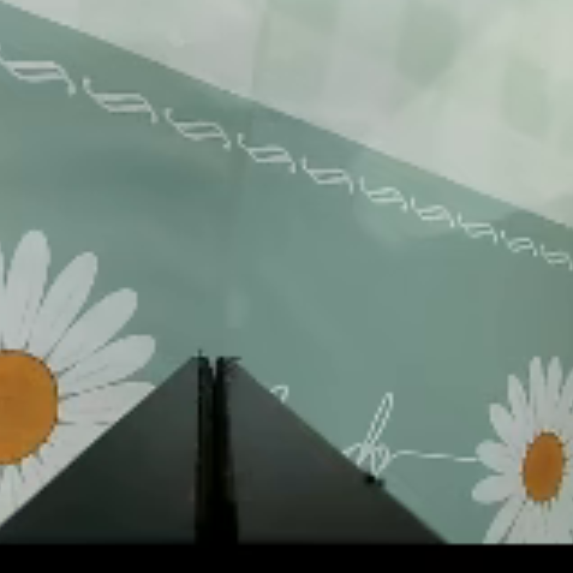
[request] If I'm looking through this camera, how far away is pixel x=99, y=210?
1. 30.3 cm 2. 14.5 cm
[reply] 1
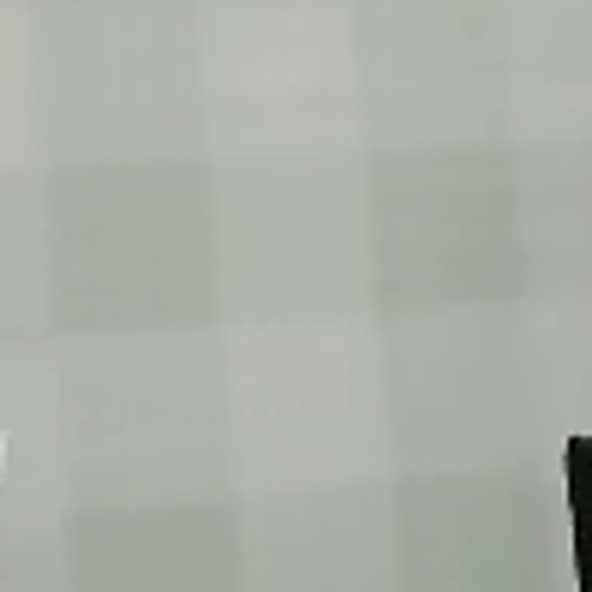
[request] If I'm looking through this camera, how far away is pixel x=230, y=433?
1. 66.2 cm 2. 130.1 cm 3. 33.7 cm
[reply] 3
